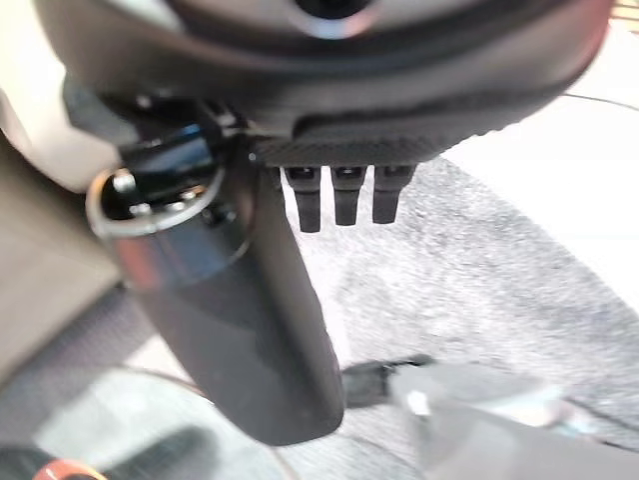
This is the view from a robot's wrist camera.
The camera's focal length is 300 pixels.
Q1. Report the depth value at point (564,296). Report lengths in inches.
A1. 17.8 in

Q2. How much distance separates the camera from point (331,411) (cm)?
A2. 10.5 cm

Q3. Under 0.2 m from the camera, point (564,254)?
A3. No

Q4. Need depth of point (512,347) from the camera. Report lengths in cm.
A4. 44.0 cm

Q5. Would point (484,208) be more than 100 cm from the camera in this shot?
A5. No

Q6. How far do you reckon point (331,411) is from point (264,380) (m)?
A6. 0.037 m

